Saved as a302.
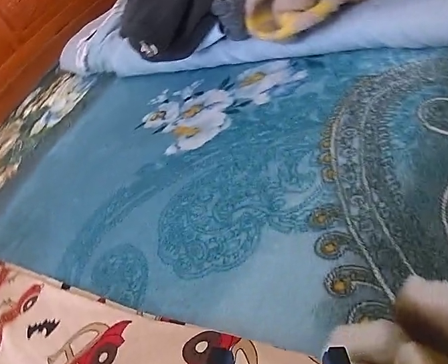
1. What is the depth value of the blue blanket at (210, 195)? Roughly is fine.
approximately 13 inches
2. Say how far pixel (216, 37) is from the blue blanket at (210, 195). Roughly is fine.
approximately 8 inches
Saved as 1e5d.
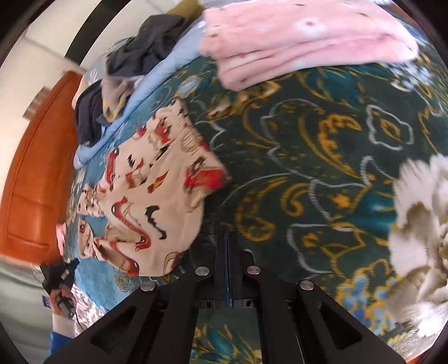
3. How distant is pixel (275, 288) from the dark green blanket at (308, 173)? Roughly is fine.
approximately 4 inches
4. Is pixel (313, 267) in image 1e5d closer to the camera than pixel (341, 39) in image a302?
yes
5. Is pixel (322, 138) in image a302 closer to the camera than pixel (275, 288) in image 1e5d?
no
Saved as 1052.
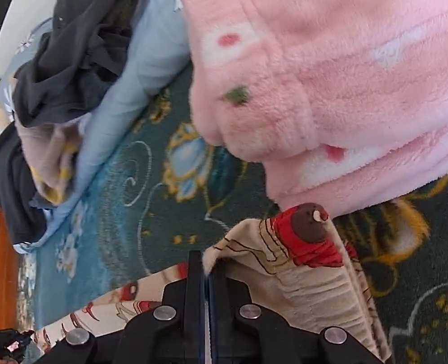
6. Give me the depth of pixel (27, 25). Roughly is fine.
approximately 45 inches
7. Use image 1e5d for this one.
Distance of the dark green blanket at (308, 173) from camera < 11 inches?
yes
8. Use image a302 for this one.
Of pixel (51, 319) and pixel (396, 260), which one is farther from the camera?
pixel (51, 319)
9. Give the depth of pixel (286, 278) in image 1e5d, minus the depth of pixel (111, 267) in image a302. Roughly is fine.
-9 inches
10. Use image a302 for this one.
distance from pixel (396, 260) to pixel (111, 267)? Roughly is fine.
approximately 9 inches
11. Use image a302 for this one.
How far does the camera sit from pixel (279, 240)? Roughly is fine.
approximately 10 inches
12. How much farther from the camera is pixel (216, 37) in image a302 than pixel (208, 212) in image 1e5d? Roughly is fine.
11 inches
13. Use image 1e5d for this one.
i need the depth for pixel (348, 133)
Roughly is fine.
approximately 4 inches
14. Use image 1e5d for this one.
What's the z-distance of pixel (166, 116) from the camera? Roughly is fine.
approximately 10 inches
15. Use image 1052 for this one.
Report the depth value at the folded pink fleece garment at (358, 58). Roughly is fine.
approximately 3 inches
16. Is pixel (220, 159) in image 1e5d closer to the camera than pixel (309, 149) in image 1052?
no
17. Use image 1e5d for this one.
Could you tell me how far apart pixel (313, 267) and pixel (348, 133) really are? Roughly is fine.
approximately 4 inches
